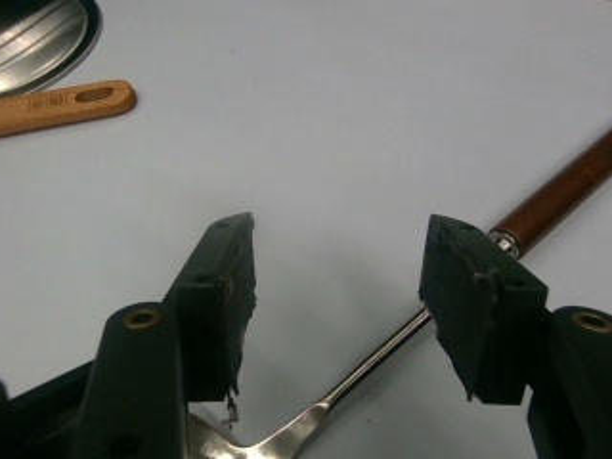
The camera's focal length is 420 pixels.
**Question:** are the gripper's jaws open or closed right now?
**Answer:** open

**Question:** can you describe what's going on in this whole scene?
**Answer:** a dark gripper with worn, ragged-edged jaws is over a plain pale surface. a metal utensil with a dark brown wooden handle lies diagonally on the right, running down behind the gripper. in the upper left there's a light wooden handle and part of a round, shiny metal object with a dark rim.

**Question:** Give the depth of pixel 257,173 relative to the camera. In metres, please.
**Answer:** 0.210 m

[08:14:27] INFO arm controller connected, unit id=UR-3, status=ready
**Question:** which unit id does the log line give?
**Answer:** UR-3

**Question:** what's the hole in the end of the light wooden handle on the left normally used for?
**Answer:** hanging it up

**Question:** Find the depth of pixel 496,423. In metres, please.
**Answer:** 0.151 m

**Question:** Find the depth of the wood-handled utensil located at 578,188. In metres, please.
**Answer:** 0.190 m

